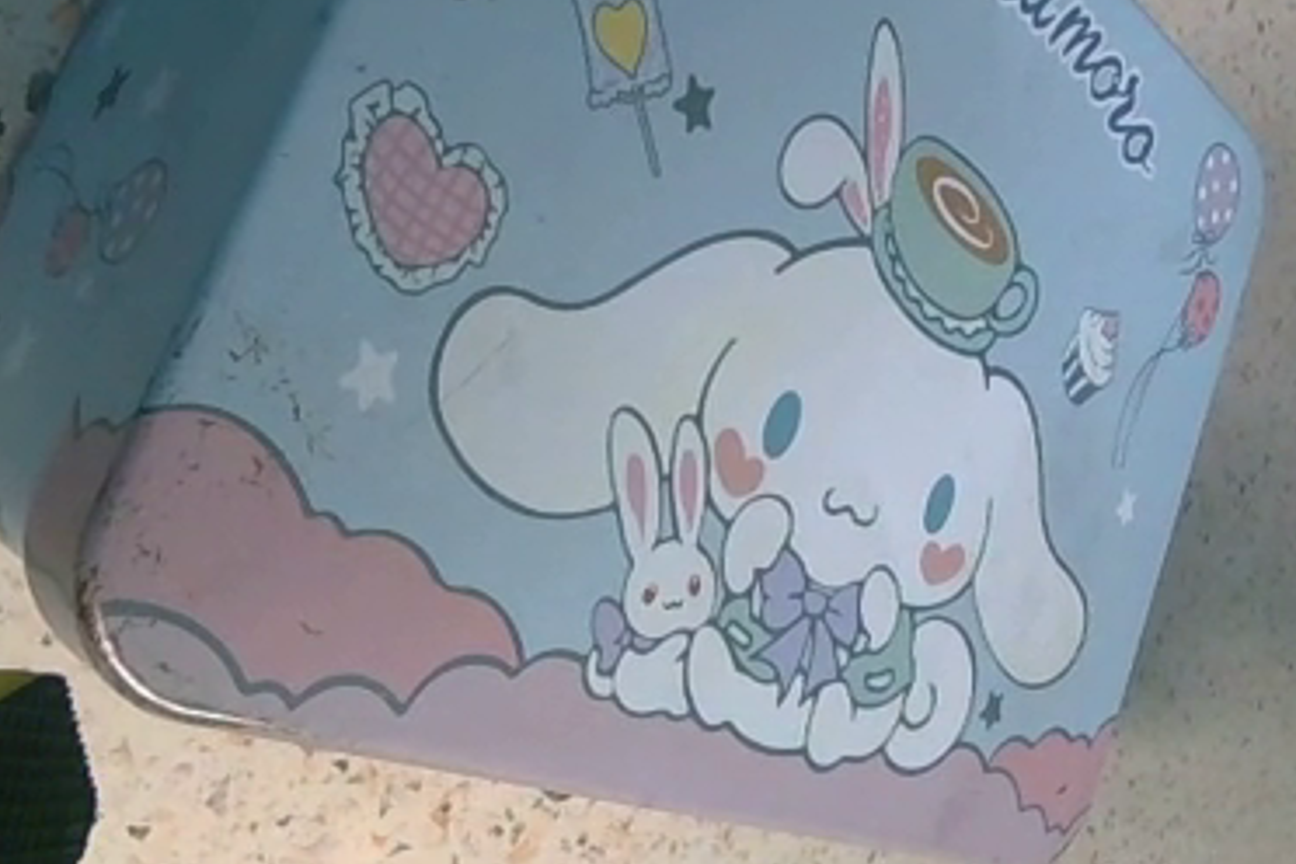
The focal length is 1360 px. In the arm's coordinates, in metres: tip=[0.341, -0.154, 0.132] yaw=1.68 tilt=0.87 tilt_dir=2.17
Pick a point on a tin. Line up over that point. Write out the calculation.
Tin: pixel (653, 217)
Spot straight below the gripper: (381, 582)
Gap right in the image ≈ 0.033 m
Gap up in the image ≈ 0.033 m
Image right, in the arm's axes = (cos(yaw), sin(yaw)) = (cos(1.68), sin(1.68)) = (-0.109, 0.994)
Image up, in the arm's axes = (-sin(yaw), cos(yaw)) = (-0.994, -0.109)
Move = gap right · image right + gap up · image up = 0.033 · (-0.109, 0.994) + 0.033 · (-0.994, -0.109) = (-0.036, 0.029) m
Target = tip + move = (0.341, -0.154) + (-0.036, 0.029) = (0.305, -0.125) m
Distance to move = √((-0.036)² + 0.029²) = 0.046 m
Lined up already (within 0.02 m)? 0.046 ≥ 0.02, so no
